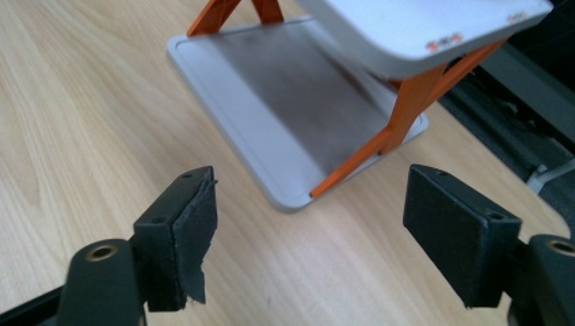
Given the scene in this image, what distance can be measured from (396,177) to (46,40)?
0.39m

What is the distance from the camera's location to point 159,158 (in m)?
0.26

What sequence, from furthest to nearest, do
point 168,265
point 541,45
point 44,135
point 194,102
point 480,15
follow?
point 541,45
point 194,102
point 44,135
point 480,15
point 168,265

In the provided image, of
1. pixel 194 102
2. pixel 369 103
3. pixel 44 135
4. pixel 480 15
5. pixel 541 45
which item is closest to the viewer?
pixel 480 15

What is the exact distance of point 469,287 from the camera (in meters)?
0.07

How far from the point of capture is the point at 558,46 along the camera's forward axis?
113.1cm

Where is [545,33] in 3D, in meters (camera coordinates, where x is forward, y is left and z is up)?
(1.143, -1.008, 0.504)

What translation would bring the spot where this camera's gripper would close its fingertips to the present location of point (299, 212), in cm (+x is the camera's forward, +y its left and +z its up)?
(15.9, -0.2, -3.9)

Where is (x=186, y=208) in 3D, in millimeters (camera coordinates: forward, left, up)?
(74, 25, -11)

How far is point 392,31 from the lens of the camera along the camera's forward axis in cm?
15.9

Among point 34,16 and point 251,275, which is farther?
point 34,16

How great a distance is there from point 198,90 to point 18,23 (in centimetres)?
19.3

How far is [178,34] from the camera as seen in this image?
0.35m

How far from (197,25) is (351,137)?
220mm

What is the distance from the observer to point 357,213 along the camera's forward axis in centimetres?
28.8

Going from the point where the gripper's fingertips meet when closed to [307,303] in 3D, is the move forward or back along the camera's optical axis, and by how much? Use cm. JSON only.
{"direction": "forward", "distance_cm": 12.0}

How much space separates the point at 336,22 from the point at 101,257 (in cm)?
15.4

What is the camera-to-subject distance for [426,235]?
0.287 feet

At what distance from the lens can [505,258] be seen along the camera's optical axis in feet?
0.22

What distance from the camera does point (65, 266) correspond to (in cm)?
19.7

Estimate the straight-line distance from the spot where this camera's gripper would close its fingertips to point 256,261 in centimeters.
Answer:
14.9

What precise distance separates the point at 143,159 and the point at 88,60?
0.13m

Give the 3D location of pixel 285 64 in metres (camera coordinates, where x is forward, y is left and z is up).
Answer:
(0.366, 0.002, 0.122)

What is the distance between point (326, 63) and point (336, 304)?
288 mm

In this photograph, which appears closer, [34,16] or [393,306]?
[393,306]

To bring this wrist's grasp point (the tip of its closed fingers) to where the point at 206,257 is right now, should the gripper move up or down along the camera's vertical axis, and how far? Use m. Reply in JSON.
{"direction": "down", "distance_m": 0.067}
